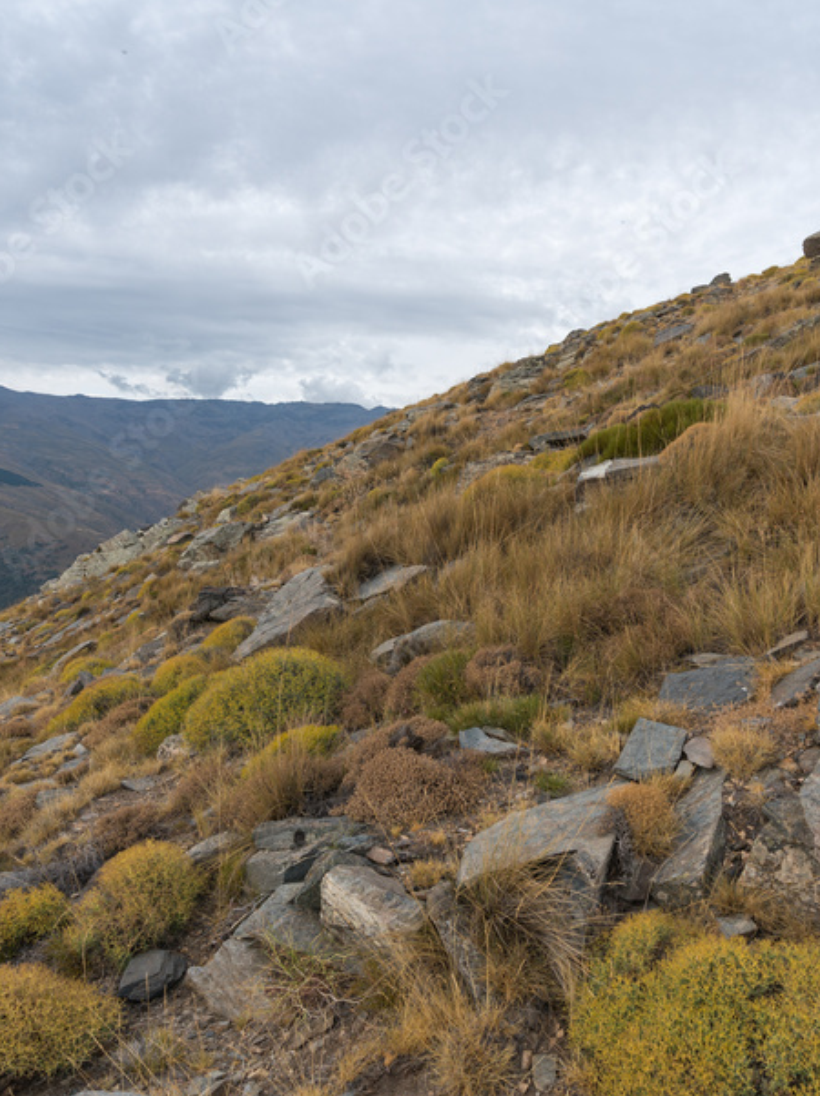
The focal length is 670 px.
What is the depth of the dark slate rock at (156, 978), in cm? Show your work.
Edges: (116, 990), (187, 962)
Actual size ≈ 37.2 cm
Size in pixels = √((187 - 116)² + (990 - 962)²) = 76 px
Depth = focal length × actual size / size in pixels = 670 × 37.2 / 76 = 327.9 cm
